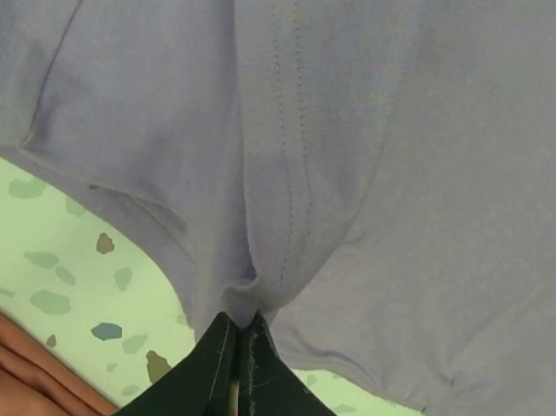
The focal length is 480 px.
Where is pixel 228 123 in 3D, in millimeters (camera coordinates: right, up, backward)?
(-19, 32, -186)

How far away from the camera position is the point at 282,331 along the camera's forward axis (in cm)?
24.5

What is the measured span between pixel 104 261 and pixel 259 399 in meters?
0.17

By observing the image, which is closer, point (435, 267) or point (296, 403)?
point (296, 403)

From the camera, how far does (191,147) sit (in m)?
0.19

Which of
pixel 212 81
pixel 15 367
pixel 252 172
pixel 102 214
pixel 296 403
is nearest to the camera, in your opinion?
pixel 296 403

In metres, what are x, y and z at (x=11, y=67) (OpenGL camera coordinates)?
(-0.097, 0.051, -0.175)

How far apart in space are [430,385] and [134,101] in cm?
21.8

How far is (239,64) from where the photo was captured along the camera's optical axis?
16.3 cm

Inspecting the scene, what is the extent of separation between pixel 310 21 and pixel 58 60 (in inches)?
3.71

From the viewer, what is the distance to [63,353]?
0.813ft

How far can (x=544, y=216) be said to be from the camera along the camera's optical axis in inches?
8.78

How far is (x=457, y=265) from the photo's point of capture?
234mm

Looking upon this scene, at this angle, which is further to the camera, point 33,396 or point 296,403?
point 33,396

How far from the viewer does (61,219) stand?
8.42 inches

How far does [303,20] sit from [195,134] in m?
0.06

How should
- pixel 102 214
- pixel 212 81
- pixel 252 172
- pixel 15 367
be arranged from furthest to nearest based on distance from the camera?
pixel 15 367 → pixel 102 214 → pixel 212 81 → pixel 252 172

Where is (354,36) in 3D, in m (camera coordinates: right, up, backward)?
(0.025, 0.057, -0.165)

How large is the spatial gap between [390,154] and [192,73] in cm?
8.7

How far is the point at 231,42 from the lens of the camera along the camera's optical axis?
0.578 ft

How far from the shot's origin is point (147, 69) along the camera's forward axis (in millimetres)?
183
